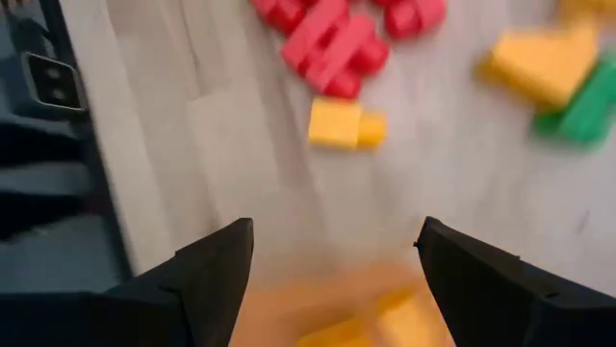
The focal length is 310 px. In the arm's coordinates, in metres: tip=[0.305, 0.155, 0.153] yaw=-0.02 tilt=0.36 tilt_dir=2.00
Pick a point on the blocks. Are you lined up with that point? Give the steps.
Blocks: pixel (336, 122)
Spot straight below the gripper: (350, 190)
Gap right in the image ≈ -0.011 m
Gap up in the image ≈ 0.055 m
Image right, in the arm's axes = (cos(yaw), sin(yaw)) = (cos(-0.02), sin(-0.02)) = (1.000, -0.020)
Image up, in the arm's axes = (-sin(yaw), cos(yaw)) = (0.020, 1.000)
Move = gap right · image right + gap up · image up = -0.011 · (1.000, -0.020) + 0.055 · (0.020, 1.000) = (-0.010, 0.055) m
New position = tip + move = (0.305, 0.155) + (-0.010, 0.055) = (0.295, 0.210) m
Distance to move = √((-0.010)² + 0.055²) = 0.056 m
Lined up (within 0.02 m)? 0.056 ≥ 0.02, so no
